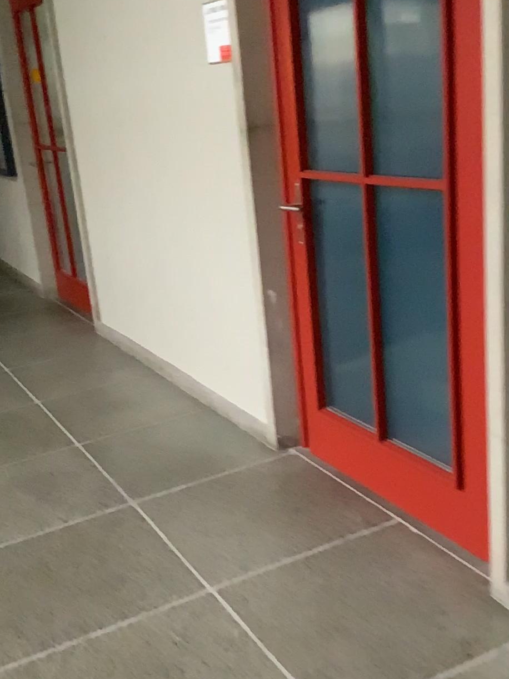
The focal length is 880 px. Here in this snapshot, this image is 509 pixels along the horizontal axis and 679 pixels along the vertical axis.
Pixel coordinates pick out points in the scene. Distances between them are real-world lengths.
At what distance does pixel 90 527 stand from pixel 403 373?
1.24 m

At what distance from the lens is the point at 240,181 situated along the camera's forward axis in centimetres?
336

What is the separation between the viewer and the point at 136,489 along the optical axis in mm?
3286

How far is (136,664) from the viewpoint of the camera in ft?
7.56

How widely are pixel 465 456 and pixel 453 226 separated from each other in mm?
665

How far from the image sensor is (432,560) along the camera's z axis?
2.64 m

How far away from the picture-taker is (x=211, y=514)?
3046mm

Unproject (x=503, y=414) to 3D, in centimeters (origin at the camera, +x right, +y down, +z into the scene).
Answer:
(65, 20, 230)

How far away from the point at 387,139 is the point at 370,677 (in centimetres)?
265

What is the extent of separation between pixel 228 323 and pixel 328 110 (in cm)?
103

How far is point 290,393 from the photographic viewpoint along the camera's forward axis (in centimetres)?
340

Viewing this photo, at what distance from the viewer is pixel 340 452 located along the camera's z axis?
321cm

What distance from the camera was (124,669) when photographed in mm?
2293

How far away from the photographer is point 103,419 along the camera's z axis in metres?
4.03

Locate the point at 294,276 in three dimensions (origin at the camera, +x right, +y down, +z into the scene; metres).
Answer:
(0.15, -0.23, 3.28)

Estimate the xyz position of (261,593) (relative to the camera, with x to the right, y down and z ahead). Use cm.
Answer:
(2, 74, 256)

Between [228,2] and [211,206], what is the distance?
2.72 ft
